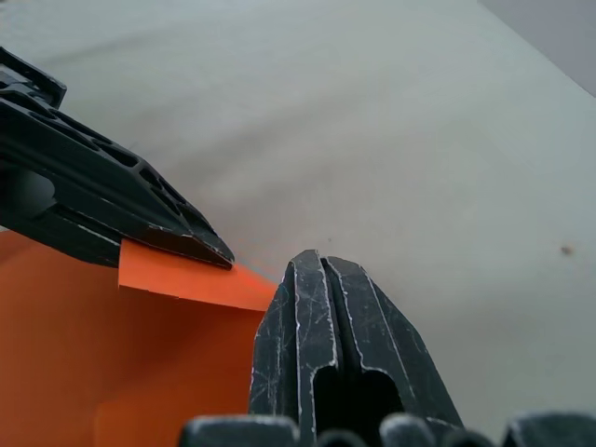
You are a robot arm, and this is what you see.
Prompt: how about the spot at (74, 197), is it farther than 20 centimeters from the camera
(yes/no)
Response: no

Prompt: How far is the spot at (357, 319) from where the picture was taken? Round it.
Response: around 6 centimeters

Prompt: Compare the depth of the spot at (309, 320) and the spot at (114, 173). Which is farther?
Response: the spot at (114, 173)

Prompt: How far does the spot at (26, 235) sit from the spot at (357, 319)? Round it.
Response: around 9 centimeters

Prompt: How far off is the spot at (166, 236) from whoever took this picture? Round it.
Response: around 10 centimeters

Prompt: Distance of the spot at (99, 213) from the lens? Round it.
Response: around 10 centimeters

